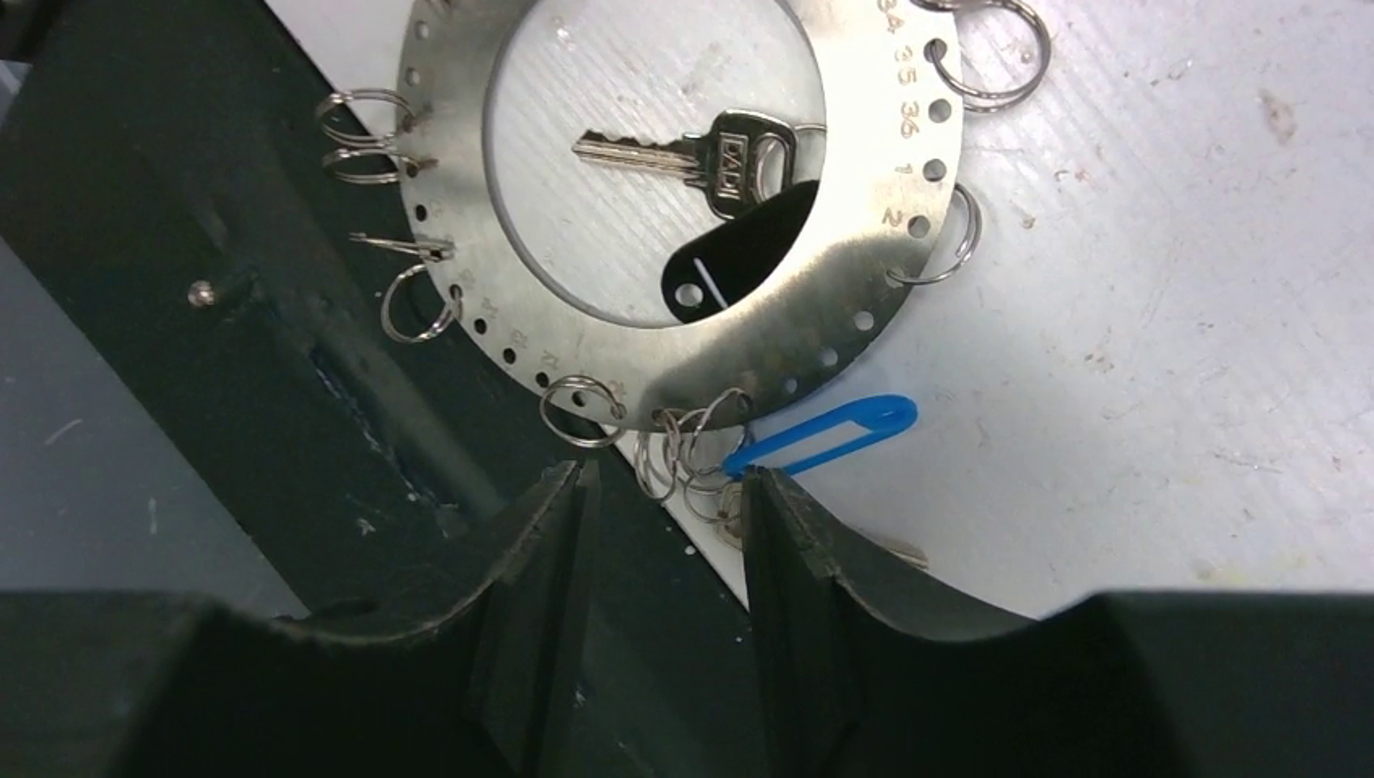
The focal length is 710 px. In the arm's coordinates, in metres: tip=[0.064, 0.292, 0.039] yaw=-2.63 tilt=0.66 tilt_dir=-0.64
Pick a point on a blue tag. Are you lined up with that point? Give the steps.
Blue tag: at (830, 431)
Spot straight below the gripper: (706, 429)
Error right in the picture ~ 0.031 m
Error up in the picture ~ 0.001 m
Picture right, in the arm's axes = (cos(yaw), sin(yaw)) = (cos(-2.63), sin(-2.63)) = (-0.872, -0.490)
Picture up, in the arm's axes = (-sin(yaw), cos(yaw)) = (0.490, -0.872)
Move = error right * picture right + error up * picture up = 0.031 * (-0.872, -0.490) + 0.001 * (0.490, -0.872) = (-0.027, -0.016) m
Target = tip + move = (0.064, 0.292) + (-0.027, -0.016) = (0.037, 0.276) m
Distance to move = sqrt((-0.027)**2 + (-0.016)**2) = 0.031 m
Lined up (within 0.02 m)? 0.031 >= 0.02, so no
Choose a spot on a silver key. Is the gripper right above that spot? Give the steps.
Silver key: at (715, 158)
Spot straight below the gripper: (706, 429)
Error right in the picture ~ 0.002 m
Error up in the picture ~ 0.065 m
Picture right, in the arm's axes = (cos(yaw), sin(yaw)) = (cos(-2.63), sin(-2.63)) = (-0.872, -0.490)
Picture up, in the arm's axes = (-sin(yaw), cos(yaw)) = (0.490, -0.872)
Move = error right * picture right + error up * picture up = 0.002 * (-0.872, -0.490) + 0.065 * (0.490, -0.872) = (0.030, -0.058) m
Target = tip + move = (0.064, 0.292) + (0.030, -0.058) = (0.094, 0.234) m
Distance to move = sqrt(0.030**2 + (-0.058)**2) = 0.065 m
Lined up (within 0.02 m)? 0.065 >= 0.02, so no
